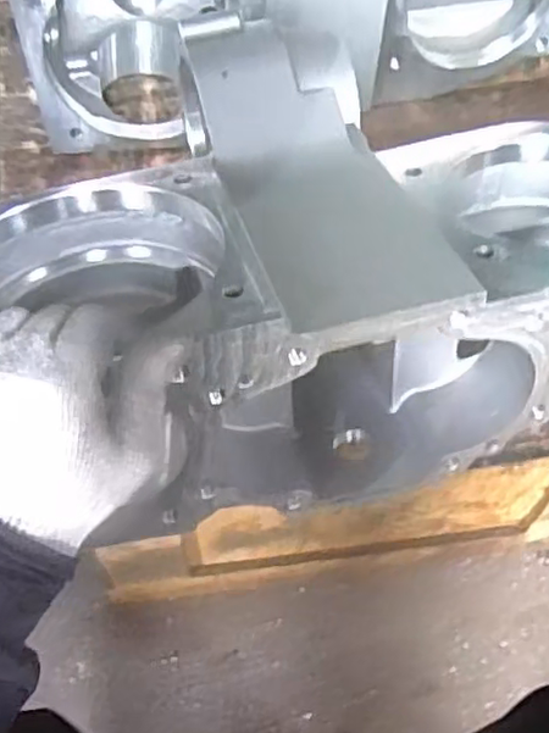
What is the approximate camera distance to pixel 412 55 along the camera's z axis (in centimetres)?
69.7

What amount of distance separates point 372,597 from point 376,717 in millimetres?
149

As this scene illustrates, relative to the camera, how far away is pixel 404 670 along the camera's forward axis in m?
0.95

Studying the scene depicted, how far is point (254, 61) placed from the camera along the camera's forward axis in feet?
1.71

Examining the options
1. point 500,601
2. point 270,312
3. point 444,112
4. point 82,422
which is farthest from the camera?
point 500,601

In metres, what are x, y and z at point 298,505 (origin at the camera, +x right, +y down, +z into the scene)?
(0.014, 0.087, 0.461)

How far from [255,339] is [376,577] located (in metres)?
0.70

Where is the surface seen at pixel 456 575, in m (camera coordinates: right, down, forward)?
(0.240, 0.278, 0.997)

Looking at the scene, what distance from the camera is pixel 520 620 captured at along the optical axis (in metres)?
0.98

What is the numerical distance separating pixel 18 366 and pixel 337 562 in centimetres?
74.5

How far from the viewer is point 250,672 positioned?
0.93 metres

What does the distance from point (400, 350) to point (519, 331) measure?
9.2 centimetres

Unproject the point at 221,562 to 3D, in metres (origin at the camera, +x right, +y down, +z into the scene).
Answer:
(-0.067, 0.248, 0.927)

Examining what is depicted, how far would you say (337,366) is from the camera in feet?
1.75

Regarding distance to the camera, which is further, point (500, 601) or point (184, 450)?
point (500, 601)

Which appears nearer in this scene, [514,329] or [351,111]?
[514,329]

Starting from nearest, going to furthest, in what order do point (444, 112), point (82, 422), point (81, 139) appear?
point (82, 422)
point (81, 139)
point (444, 112)

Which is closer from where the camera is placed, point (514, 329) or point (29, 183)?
point (514, 329)

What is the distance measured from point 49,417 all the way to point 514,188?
382 mm

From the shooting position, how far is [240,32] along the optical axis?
0.54 meters

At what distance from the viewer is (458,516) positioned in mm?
926

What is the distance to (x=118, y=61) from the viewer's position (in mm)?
699

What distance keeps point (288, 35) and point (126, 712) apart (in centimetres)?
78.1
